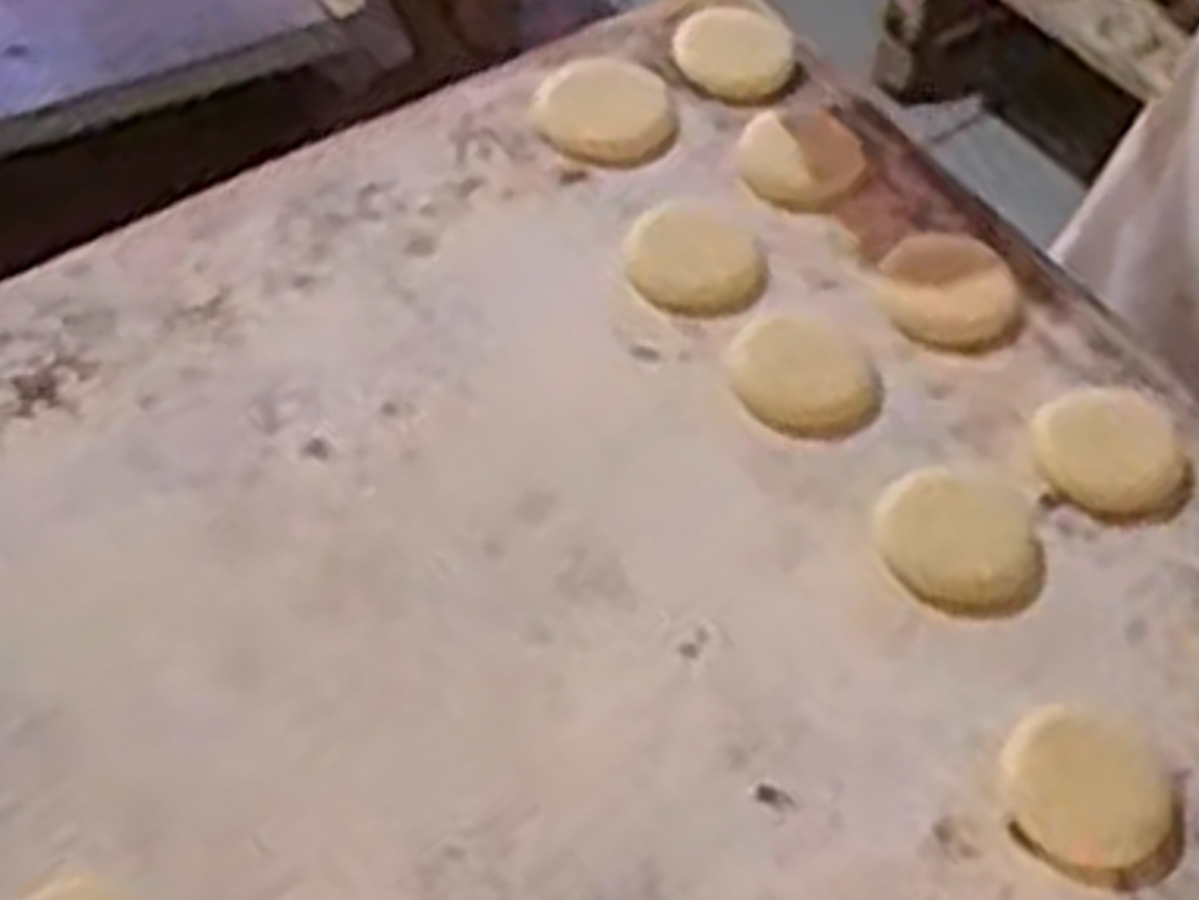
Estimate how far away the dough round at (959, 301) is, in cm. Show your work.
Endpoints: (876, 295), (1024, 296)
Actual size ≈ 5.4 cm
Size in the image = √((1024 - 876)² + (296 - 295)²) = 148 px
Focal length ≈ 2140 px
Depth = focal length × actual size / size in the image = 2140 × 5.4 / 148 = 78.1 cm
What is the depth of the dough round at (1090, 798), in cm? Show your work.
Endpoints: (998, 798), (1180, 798)
Actual size ≈ 5.4 cm
Size in the image = 1180 - 998 = 182 px
Depth = focal length × actual size / size in the image = 2140 × 5.4 / 182 = 63.5 cm
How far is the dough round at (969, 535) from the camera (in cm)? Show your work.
Endpoints: (874, 544), (1044, 545)
Actual size ≈ 5.6 cm
Size in the image = √((1044 - 874)² + (545 - 544)²) = 170 px
Depth = focal length × actual size / size in the image = 2140 × 5.6 / 170 = 70.5 cm
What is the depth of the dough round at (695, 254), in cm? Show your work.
Endpoints: (623, 263), (768, 263)
Actual size ≈ 5.4 cm
Size in the image = 768 - 623 = 145 px
Depth = focal length × actual size / size in the image = 2140 × 5.4 / 145 = 79.7 cm
